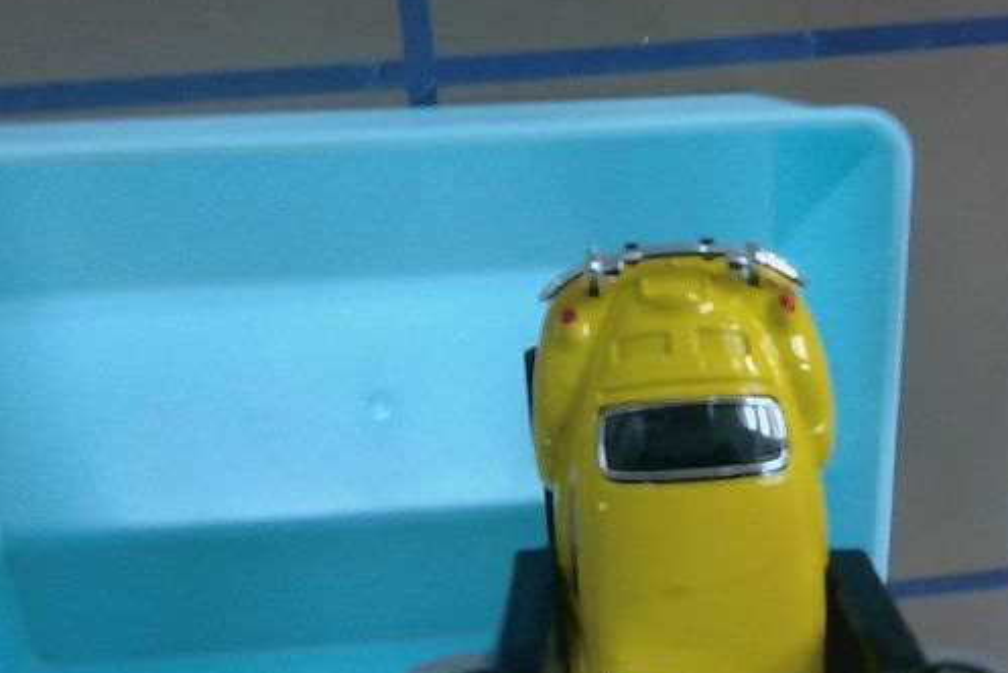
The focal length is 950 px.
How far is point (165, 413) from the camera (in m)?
0.349
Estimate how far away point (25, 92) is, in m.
0.315
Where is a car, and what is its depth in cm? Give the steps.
Position in the image: (681, 387)
Edge pixels: (547, 497), (822, 497)
Apparent size = 822 - 547 = 275 px
Physical size ≈ 4.1 cm
Distance from the camera = focal length × physical size / apparent size = 950 × 4.1 / 275 = 14.2 cm
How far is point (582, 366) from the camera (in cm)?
14.3
